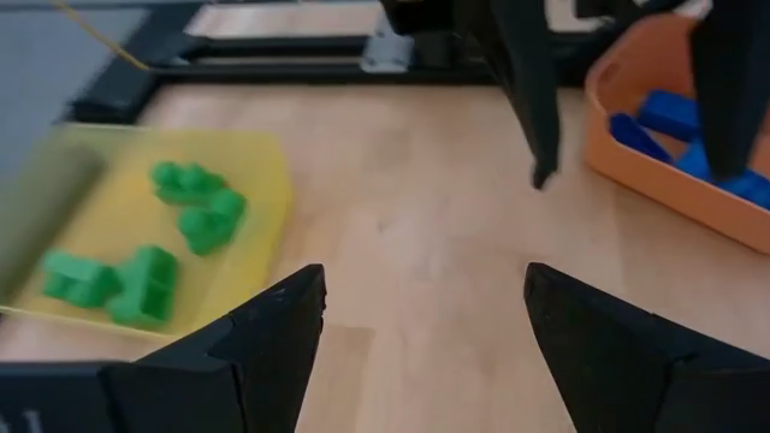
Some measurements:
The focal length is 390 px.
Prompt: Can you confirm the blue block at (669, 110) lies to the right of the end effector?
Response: yes

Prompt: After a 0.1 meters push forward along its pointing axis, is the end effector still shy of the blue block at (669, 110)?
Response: yes

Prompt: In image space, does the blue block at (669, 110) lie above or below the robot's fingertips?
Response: The blue block at (669, 110) appears above the robot's fingertips in the image.

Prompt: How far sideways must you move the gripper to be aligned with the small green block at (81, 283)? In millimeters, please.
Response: That's 265 millimeters to the left.

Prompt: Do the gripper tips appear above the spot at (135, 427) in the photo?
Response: Yes.

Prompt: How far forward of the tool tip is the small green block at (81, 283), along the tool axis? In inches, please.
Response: Around 7.3 inches to go.

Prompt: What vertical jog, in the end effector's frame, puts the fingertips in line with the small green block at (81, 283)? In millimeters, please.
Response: It's 102 millimeters down in the gripper's frame.

